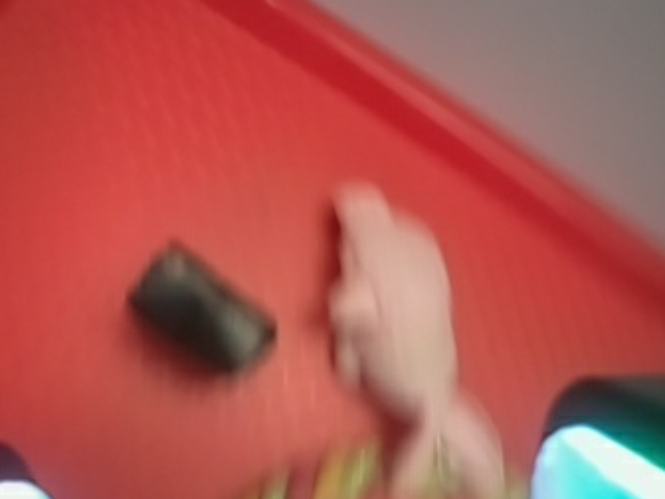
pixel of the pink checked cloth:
Not in view
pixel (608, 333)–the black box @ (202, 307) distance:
16.7 cm
